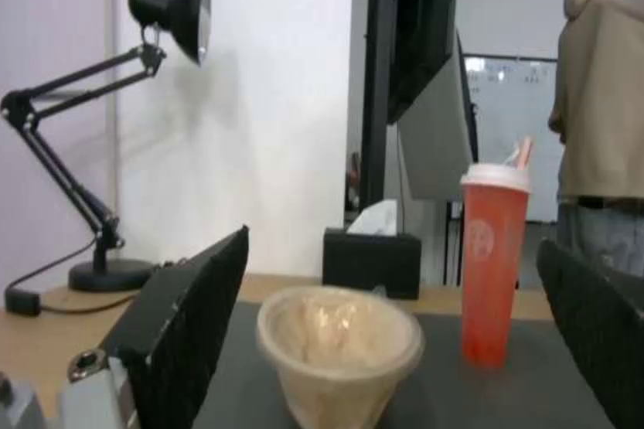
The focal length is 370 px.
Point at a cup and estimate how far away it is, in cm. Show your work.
Pixel: (495, 189)
Edges: (464, 265), (519, 265)
Span in pixels = 519 - 464 = 55 px
Real span ~ 6.5 cm
Distance from the camera = focal length * real span / span in pixels = 370 * 6.5 / 55 = 43.7 cm
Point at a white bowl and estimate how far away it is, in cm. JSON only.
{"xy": [341, 348], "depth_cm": 41.8}
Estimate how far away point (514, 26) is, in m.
2.828
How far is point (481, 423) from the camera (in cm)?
35.9
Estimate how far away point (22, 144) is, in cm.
82.5
